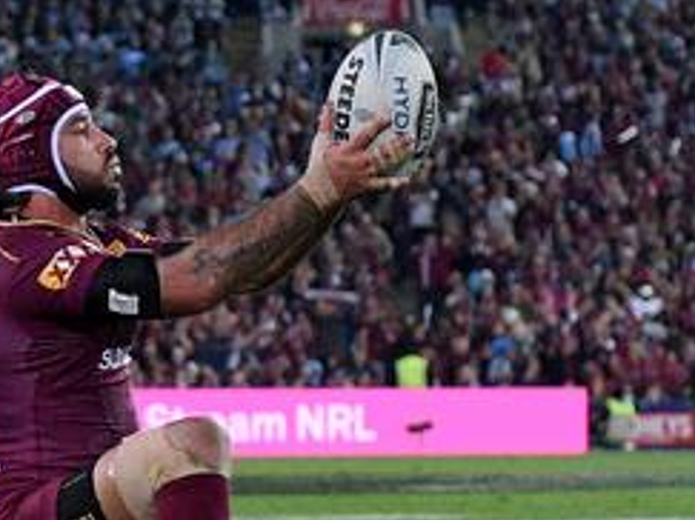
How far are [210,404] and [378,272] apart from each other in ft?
23.2

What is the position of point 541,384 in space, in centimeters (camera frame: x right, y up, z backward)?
(275, -176, -5241)

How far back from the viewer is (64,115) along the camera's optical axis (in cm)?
1172

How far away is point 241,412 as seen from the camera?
4783cm

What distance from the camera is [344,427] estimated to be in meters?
48.6

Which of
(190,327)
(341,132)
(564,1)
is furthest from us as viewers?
(564,1)

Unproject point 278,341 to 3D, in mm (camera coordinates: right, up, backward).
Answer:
(-941, -1118, -50772)

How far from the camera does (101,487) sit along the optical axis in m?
11.3

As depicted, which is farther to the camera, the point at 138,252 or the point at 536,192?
the point at 536,192

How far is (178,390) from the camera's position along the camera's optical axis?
154 ft

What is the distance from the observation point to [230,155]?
55270mm

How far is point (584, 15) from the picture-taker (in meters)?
60.6

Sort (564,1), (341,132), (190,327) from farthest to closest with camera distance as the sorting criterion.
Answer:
(564,1)
(190,327)
(341,132)

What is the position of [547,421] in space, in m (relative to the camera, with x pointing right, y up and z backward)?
(2.69, -2.17, -49.61)

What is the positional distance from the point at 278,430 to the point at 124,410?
3643 cm

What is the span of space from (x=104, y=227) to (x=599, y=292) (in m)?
42.4

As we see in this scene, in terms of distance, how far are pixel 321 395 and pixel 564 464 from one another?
511cm

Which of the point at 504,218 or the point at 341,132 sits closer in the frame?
the point at 341,132

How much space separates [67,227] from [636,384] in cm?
4137

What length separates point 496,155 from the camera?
5634 cm

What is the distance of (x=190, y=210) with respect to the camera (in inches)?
2132

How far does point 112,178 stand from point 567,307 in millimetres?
41807

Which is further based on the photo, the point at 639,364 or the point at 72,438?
the point at 639,364
